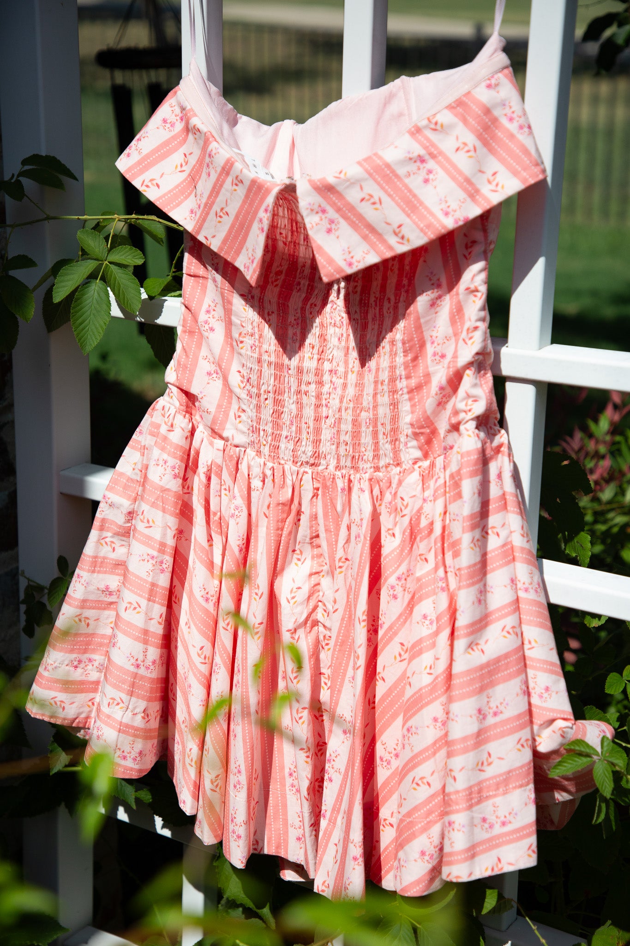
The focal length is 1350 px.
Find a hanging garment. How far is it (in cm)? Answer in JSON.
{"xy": [326, 500], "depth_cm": 123.4}
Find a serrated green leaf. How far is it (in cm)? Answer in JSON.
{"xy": [90, 314], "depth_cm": 132.6}
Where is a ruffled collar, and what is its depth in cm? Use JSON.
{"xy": [355, 193], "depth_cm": 116.0}
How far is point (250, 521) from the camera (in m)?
1.255
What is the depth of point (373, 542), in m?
1.227
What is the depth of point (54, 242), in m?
1.420
